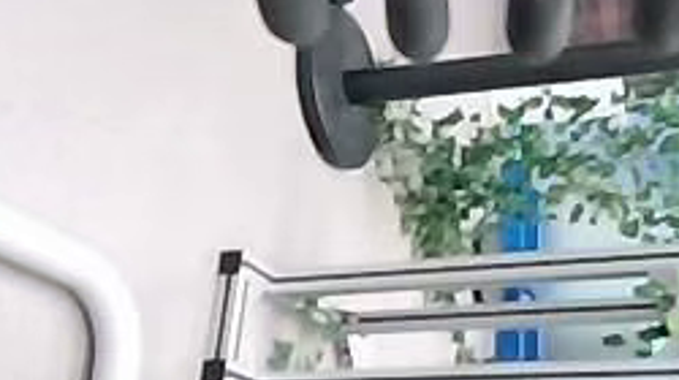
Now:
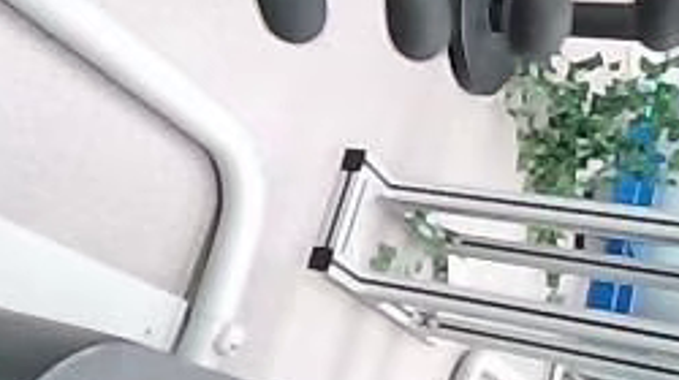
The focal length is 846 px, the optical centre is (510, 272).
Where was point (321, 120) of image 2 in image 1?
[187, 232]
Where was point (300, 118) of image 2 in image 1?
[163, 234]
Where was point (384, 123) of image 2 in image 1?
[255, 219]
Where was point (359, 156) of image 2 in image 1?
[236, 257]
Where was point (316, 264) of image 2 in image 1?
[209, 379]
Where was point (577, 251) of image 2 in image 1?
[476, 305]
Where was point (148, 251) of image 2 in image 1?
out of view
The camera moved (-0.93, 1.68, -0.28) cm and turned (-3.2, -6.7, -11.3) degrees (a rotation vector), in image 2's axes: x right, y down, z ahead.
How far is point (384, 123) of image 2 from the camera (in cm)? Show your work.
Same point in image 1: (255, 219)
Lens distortion: small
Corrected for the turn = (255, 219) rotated by (3.2, 6.7, 11.3) degrees = (377, 135)
Disparity in y = 135 - 123 = 12 px
Pixels from centre = 135 - 272 = -137 px
Depth = (focal length · move down - pixels from centre · move ahead) / disparity = (846 · 1.68 - (-137) · (-0.28)) / 12 = (1421.28 - 38.36) / 12 = 1382.92 / 12 = 115.2 cm
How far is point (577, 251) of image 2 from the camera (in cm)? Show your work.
Same point in image 1: (476, 305)
Lens distortion: small
Corrected for the turn = (476, 305) rotated by (3.2, 6.7, 11.3) degrees = (573, 260)
Disparity in y = 260 - 251 = 9 px, too small to triangulate
Estimated depth ≈ 120.8 cm
